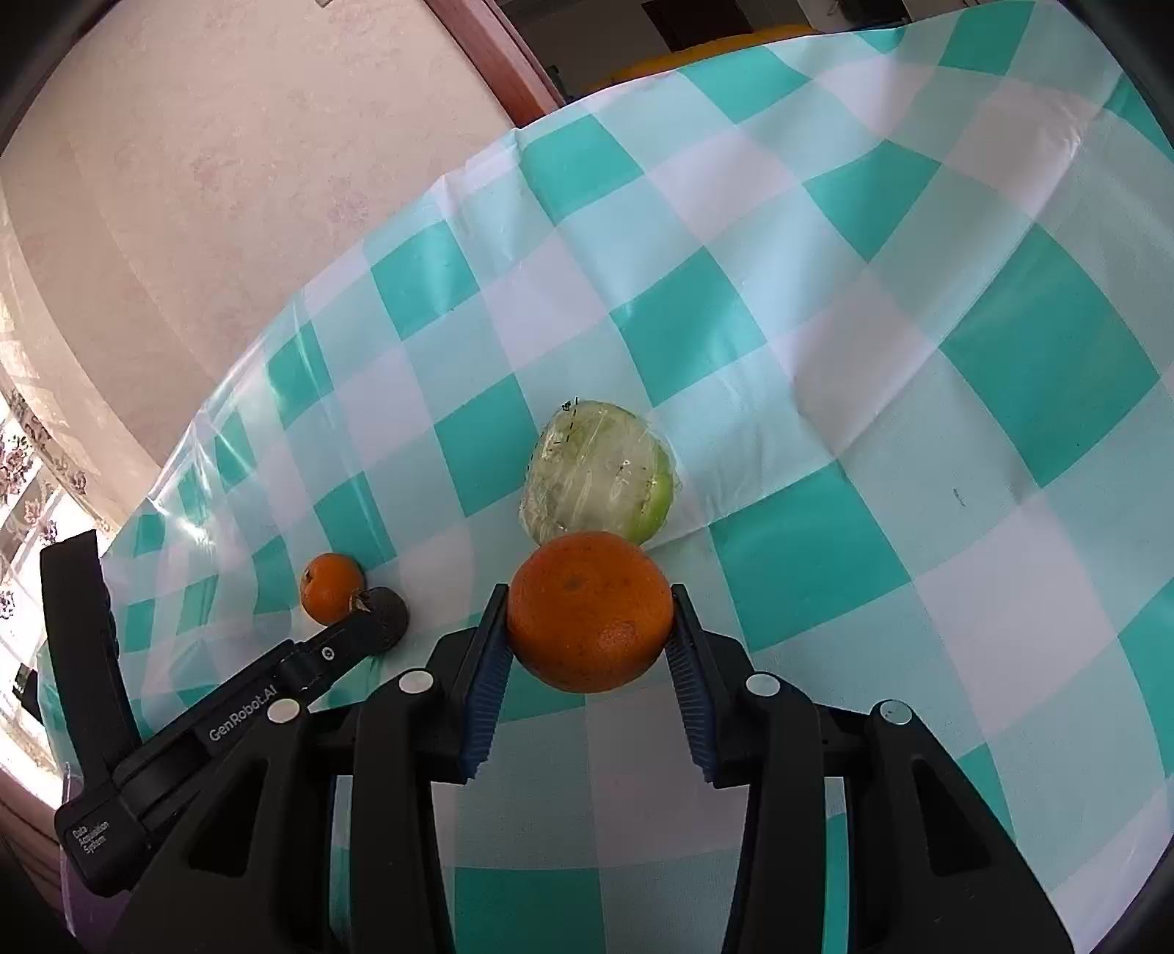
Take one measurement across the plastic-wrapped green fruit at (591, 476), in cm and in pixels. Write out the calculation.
Actual span ≈ 5.6 cm
Endpoints: (527, 466), (676, 491)
Apparent span = √((676 - 527)² + (491 - 466)²) = 151 px
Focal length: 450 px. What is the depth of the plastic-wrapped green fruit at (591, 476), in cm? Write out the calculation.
Depth = focal length × actual span / apparent span = 450 × 5.6 / 151 = 16.7 cm
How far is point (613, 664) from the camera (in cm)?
9.5
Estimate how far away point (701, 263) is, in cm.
18.0
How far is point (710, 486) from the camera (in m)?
0.17
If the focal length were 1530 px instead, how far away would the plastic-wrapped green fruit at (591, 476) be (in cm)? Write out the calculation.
Depth = focal length × actual span / apparent span = 1530 × 5.6 / 151 = 56.7 cm
